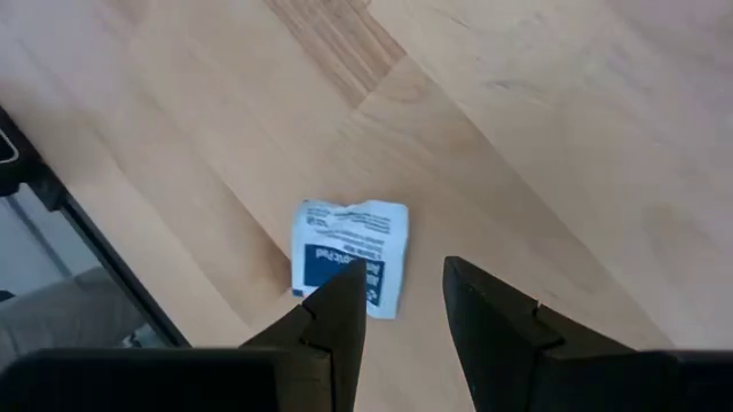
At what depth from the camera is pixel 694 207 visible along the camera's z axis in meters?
0.103

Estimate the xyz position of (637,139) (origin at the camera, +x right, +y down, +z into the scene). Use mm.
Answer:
(76, -20, 104)

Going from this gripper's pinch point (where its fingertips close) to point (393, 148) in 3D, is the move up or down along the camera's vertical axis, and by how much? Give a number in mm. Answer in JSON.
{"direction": "up", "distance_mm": 40}

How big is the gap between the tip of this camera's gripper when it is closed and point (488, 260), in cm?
3.8

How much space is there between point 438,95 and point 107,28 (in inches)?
6.31

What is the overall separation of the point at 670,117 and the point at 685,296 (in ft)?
0.176

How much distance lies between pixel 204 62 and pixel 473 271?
13.8cm

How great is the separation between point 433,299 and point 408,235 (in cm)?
2.7

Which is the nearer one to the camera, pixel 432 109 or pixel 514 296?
pixel 514 296

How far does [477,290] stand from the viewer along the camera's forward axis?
8.0 cm

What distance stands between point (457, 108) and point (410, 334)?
0.296 feet

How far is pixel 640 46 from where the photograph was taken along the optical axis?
9.8cm

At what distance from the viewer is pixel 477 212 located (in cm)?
12.7

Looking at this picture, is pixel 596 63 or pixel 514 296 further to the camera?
pixel 596 63

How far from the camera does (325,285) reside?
0.083 metres

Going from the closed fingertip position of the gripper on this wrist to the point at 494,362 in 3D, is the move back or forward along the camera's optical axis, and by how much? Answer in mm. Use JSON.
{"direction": "back", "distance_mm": 37}

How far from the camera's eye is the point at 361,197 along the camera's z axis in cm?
14.3

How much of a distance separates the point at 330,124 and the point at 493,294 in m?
0.089

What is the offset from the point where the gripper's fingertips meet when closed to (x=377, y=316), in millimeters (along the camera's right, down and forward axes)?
(-7, 25, 38)

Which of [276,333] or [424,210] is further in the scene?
[424,210]

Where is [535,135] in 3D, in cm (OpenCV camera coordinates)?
(5.2, -2.3, 11.4)

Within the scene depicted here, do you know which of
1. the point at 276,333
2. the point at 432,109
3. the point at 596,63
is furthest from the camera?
the point at 432,109

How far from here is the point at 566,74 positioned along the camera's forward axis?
10.6 cm

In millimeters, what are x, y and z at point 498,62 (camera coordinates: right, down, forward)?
(40, -45, 112)

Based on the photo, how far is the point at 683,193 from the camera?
0.338ft

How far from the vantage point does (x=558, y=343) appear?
58mm

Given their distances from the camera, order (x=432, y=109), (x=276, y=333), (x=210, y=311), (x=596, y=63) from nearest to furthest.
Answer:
(x=276, y=333) < (x=596, y=63) < (x=432, y=109) < (x=210, y=311)
